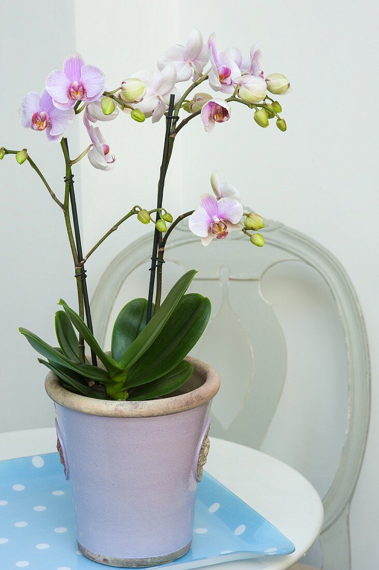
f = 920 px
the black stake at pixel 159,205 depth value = 0.97 meters
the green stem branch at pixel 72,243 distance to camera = 0.98 meters
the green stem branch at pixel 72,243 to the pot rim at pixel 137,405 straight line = 0.19 meters
